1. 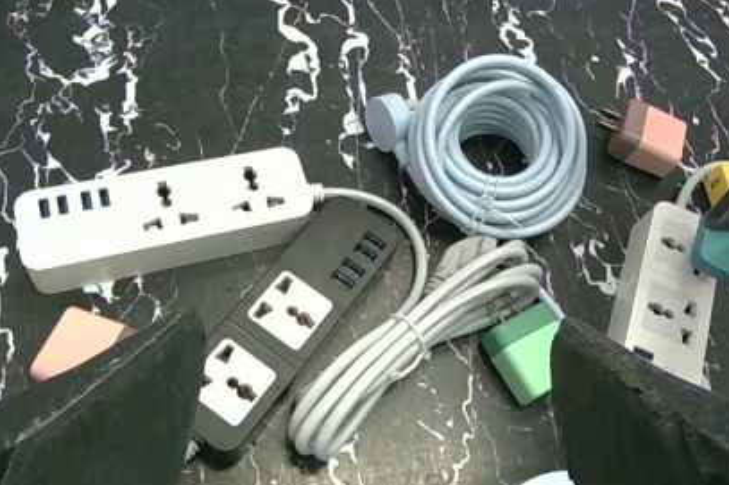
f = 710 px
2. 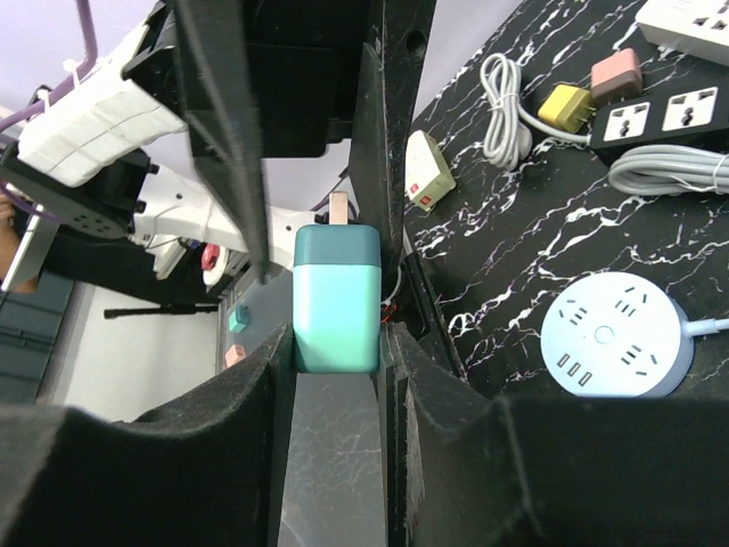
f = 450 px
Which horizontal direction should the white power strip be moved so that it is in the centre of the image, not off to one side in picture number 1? Right
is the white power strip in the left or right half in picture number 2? Right
